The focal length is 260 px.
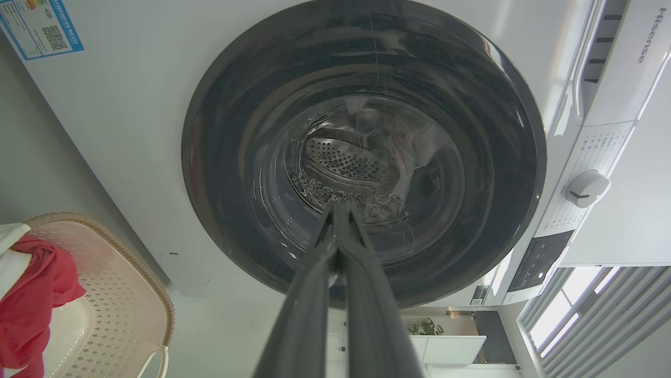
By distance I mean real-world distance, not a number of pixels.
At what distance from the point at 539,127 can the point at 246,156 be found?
343 millimetres

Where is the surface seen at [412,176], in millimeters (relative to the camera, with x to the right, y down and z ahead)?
(112, -35, 375)

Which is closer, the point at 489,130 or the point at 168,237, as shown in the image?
the point at 489,130

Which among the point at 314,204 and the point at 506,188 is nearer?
the point at 506,188

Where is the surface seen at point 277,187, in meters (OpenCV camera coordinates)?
(-0.087, -0.020, 0.380)

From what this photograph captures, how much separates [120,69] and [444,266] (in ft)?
1.699

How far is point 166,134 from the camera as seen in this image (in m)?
0.329

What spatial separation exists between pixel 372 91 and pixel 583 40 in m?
0.221

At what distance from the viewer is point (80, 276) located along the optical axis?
0.336 metres

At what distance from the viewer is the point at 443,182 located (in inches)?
14.05

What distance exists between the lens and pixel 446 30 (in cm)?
24.5

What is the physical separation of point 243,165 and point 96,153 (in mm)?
230

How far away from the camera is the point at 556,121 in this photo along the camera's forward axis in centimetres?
30.1

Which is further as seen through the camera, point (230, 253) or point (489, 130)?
point (230, 253)

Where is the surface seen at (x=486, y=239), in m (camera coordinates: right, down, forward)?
(0.209, 0.053, 0.351)

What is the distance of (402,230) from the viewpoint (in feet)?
1.392

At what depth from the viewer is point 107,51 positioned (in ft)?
0.924

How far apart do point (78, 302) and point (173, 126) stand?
0.324 meters

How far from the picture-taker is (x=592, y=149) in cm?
32.4

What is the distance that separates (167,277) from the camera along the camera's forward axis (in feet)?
1.637

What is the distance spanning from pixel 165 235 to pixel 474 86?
50.0cm
